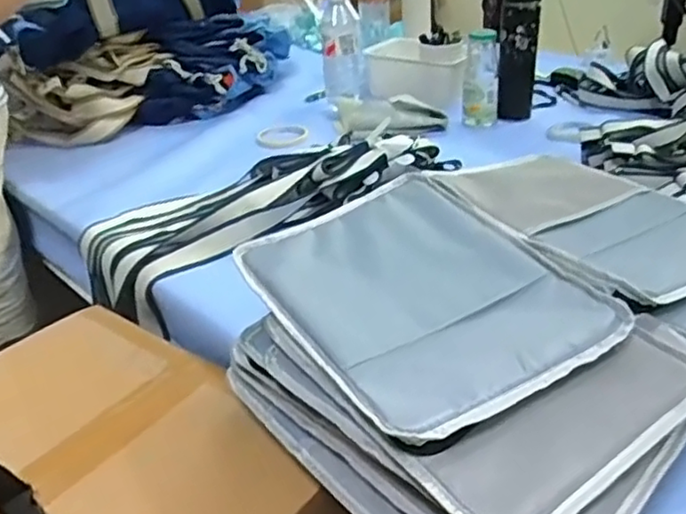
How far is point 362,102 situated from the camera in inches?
52.65

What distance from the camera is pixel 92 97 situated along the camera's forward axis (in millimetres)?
1226

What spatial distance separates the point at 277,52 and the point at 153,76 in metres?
0.353

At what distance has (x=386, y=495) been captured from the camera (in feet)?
1.580

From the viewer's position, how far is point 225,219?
2.912ft

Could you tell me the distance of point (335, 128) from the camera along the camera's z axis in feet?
4.044

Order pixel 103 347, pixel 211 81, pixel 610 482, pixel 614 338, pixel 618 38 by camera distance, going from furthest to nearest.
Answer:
pixel 618 38, pixel 211 81, pixel 103 347, pixel 614 338, pixel 610 482

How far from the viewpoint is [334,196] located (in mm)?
921

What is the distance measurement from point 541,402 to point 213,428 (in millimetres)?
299

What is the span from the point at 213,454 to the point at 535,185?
42.6 cm

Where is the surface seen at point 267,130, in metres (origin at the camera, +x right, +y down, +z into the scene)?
(-0.138, -0.236, 1.232)

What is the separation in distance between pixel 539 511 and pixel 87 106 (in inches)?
43.41

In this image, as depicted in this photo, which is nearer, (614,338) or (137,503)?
(614,338)

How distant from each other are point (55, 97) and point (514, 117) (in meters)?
0.854

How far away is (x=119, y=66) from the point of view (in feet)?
4.151

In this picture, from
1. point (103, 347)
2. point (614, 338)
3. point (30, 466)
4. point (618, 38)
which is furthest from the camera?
point (618, 38)

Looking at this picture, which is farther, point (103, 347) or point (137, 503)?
point (103, 347)

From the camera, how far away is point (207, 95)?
1281mm

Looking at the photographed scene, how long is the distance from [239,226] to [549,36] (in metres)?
2.150

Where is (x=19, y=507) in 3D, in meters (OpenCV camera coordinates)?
(-0.261, 0.203, 0.554)

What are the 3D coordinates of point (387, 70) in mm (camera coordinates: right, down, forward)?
(99, -407, 1433)

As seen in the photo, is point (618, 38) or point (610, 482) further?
point (618, 38)

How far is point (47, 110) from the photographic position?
1221 mm
